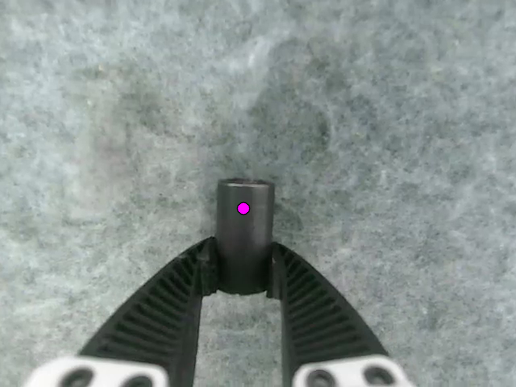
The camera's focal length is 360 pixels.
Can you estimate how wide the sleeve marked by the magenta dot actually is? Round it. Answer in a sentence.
My estimate is 0.02 m.
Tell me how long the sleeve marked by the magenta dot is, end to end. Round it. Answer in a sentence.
It comes to about 0.04 m.
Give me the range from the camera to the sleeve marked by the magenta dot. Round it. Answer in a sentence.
The depth is 0.11 m.
